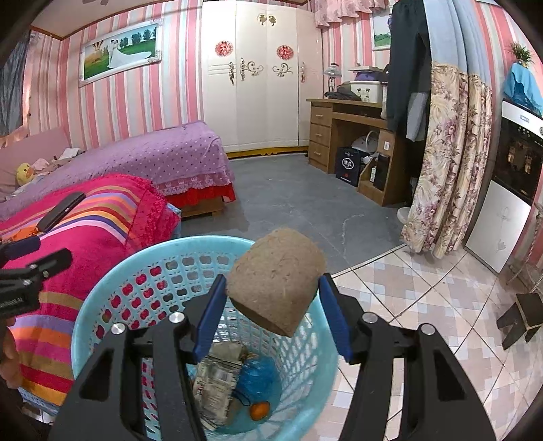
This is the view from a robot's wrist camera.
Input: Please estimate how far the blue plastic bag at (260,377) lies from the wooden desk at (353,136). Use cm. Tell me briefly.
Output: I'd say 201.4 cm.
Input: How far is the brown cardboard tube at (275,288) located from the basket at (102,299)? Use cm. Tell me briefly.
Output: Close to 20.0 cm.
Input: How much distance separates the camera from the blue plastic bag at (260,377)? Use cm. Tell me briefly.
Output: Somewhere near 25.7 cm.
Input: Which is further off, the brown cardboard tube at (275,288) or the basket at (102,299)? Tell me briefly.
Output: I think the basket.
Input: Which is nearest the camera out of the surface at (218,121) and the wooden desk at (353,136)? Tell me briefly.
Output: The wooden desk at (353,136), I think.
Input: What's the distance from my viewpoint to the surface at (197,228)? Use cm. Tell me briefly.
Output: The depth is 116.4 cm.
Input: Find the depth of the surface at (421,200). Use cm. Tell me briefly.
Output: About 77.6 cm from the camera.
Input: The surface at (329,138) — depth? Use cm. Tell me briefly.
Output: Estimated at 180.0 cm.
